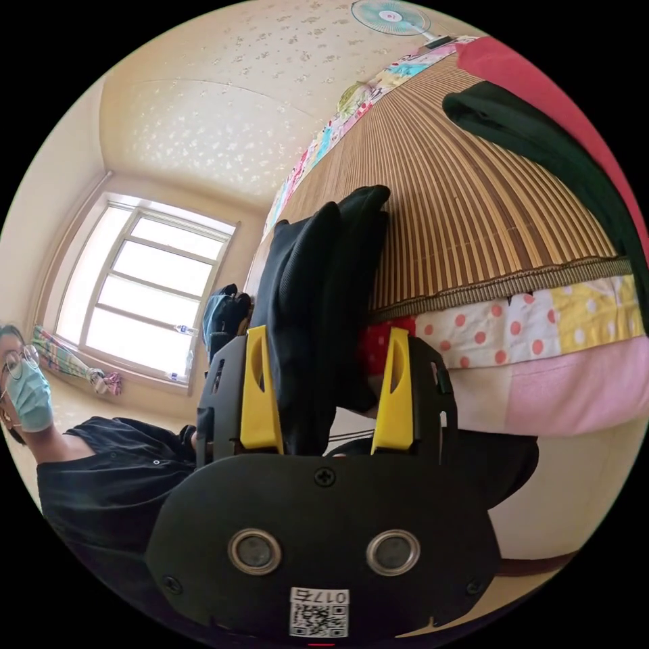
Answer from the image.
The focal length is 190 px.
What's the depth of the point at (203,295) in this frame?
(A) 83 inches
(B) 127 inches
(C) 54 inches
(A)
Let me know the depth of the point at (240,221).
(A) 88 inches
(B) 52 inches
(A)
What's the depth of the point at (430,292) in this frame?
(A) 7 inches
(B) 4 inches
(A)
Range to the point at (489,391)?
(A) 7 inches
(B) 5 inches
(B)
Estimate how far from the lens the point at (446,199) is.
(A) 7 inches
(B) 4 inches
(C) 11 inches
(A)
